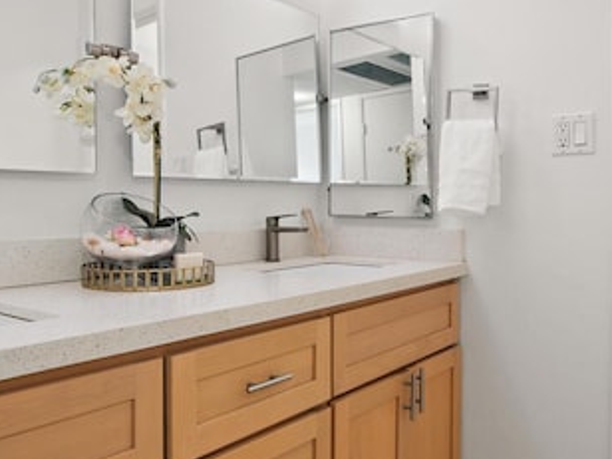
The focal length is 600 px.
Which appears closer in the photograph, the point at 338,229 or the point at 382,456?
the point at 382,456

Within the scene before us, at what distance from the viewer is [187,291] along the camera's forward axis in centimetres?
131

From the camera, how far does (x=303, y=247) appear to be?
7.09 feet

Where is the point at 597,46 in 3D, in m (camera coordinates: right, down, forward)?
(0.81, -0.51, 1.65)

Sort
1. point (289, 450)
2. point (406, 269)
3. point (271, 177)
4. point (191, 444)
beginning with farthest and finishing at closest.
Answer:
point (271, 177)
point (406, 269)
point (289, 450)
point (191, 444)

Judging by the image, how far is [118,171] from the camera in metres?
1.59

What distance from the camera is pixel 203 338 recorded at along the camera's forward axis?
1.05m

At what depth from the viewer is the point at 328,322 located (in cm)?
132

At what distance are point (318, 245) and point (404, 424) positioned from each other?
2.51ft

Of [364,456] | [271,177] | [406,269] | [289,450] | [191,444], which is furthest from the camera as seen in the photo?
[271,177]

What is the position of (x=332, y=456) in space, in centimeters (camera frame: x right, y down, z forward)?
(6, 50, 133)

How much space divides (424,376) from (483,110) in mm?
835

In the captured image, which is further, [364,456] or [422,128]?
[422,128]

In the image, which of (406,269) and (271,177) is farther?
(271,177)

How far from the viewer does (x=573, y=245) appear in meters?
1.70

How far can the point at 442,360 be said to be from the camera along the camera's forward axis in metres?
1.77

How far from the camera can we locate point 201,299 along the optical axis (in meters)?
1.17

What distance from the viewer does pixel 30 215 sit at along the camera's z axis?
4.66 feet

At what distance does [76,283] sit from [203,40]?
84 centimetres

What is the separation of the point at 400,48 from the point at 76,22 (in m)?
1.03

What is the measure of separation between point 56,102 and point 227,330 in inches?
28.6

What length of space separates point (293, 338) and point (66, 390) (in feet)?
1.62

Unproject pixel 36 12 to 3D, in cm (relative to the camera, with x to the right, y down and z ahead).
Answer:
(-64, -51, 142)
